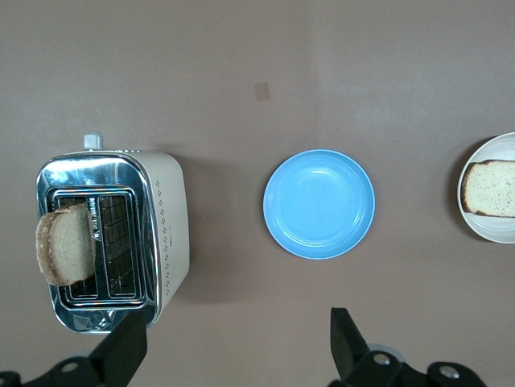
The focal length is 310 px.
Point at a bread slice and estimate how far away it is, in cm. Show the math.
Position in the image: (65, 245)
Edges: (60, 208), (69, 285)
Span in pixels = sqrt((69 - 60)^2 + (285 - 208)^2) = 78 px
Real span ≈ 9.8 cm
Depth = focal length * real span / span in pixels = 310 * 9.8 / 78 = 38.9 cm
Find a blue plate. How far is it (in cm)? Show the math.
Position in the image: (319, 203)
Edges: (263, 204), (374, 204)
Span in pixels = 374 - 263 = 111 px
Real span ≈ 19.9 cm
Depth = focal length * real span / span in pixels = 310 * 19.9 / 111 = 55.6 cm
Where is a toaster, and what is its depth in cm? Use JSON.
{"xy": [131, 189], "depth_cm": 39.7}
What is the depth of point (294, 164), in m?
0.56
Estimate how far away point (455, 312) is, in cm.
60.7
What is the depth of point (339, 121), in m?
0.56
